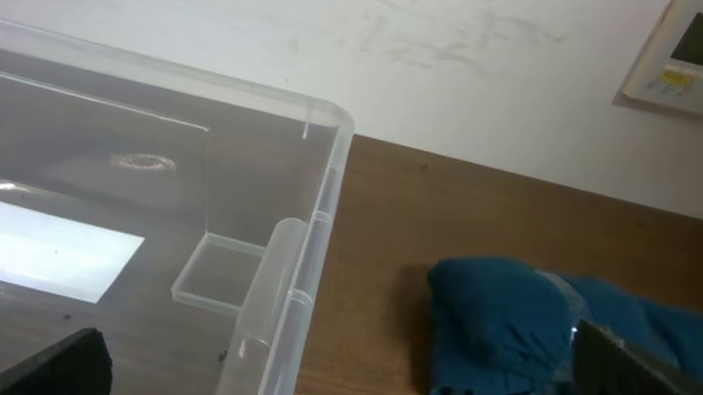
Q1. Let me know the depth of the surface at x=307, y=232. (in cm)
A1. 18.9

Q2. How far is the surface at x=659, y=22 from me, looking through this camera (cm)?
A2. 52.8

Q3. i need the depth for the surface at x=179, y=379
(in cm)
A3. 25.9

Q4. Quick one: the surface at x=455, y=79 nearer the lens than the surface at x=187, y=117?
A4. No

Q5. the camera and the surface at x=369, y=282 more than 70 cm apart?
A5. No

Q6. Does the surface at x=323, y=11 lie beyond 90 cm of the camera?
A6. No

